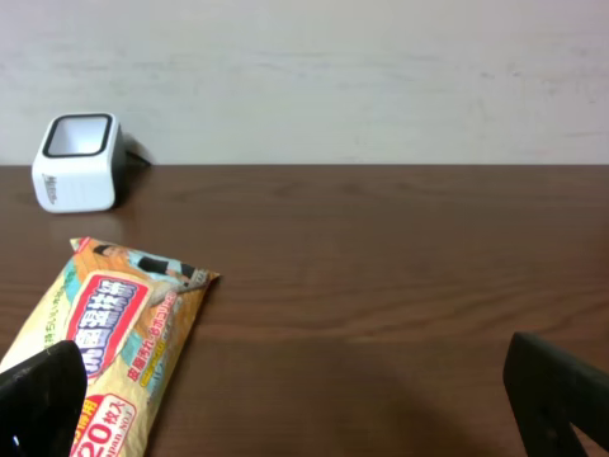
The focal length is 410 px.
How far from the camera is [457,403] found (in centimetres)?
27.0

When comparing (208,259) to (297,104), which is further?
(297,104)

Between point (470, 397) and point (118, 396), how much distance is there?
218 mm

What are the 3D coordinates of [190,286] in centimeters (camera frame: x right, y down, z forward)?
(-8.8, 4.5, 31.6)

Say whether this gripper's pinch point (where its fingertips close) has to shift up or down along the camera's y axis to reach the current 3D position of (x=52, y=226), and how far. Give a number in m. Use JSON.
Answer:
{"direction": "up", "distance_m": 0.037}

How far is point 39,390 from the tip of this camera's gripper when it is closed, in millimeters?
50

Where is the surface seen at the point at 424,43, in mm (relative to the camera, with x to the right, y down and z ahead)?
(155, -239, 535)

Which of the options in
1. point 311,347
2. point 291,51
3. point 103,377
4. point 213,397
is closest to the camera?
point 103,377

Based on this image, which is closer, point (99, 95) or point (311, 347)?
point (311, 347)

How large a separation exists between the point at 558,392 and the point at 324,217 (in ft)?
1.31

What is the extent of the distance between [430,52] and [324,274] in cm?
34.7

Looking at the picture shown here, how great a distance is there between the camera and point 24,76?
0.53 m

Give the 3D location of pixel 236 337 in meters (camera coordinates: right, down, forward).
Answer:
(-0.052, 0.083, 0.315)

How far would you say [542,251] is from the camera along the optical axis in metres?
0.42

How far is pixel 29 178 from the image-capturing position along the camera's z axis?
1.819 ft

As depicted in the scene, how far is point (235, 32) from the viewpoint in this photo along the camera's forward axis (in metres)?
0.52

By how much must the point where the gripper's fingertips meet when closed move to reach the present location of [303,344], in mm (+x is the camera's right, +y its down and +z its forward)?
(3, 53, 216)

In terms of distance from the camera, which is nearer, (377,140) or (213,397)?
(213,397)

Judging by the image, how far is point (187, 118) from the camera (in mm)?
569

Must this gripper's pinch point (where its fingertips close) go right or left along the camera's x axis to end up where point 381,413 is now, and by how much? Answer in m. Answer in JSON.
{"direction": "right", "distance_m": 0.052}

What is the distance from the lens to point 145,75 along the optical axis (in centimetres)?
53.6

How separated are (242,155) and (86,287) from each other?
0.36m

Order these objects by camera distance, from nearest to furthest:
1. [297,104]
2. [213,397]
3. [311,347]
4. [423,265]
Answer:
[213,397], [311,347], [423,265], [297,104]

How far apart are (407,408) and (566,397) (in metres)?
0.21

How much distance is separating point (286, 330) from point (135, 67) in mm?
415

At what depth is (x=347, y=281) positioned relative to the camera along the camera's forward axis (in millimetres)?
376

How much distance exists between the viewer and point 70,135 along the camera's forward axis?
1.591 ft
